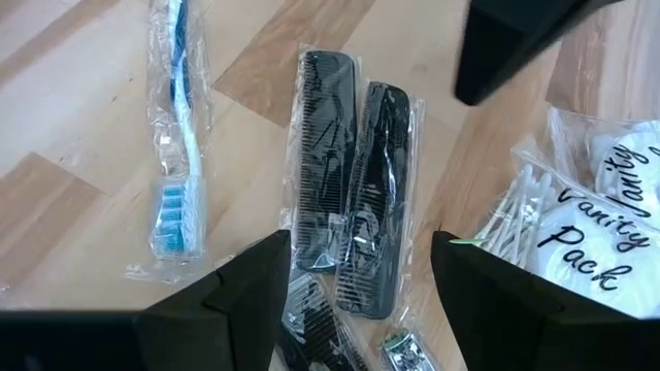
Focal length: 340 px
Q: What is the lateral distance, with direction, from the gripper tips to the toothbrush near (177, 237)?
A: 77mm left
